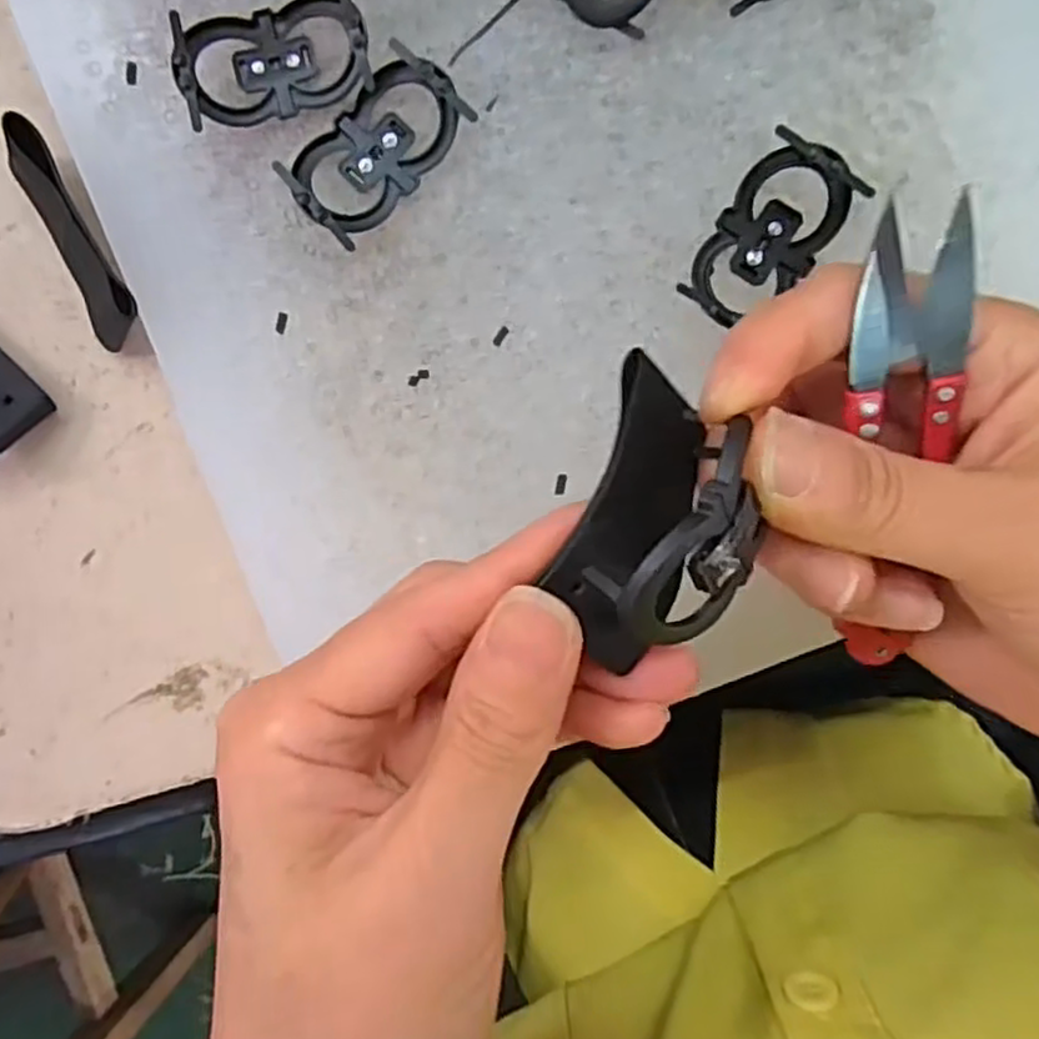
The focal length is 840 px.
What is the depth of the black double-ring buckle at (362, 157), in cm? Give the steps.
Edges: (445, 72), (305, 215)
Real size ≈ 5.1 cm
Size in the image = √((445 − 305)² + (215 − 72)²) = 200 px
Depth = focal length × real size ÷ size in the image = 840 × 5.1 ÷ 200 = 21.4 cm
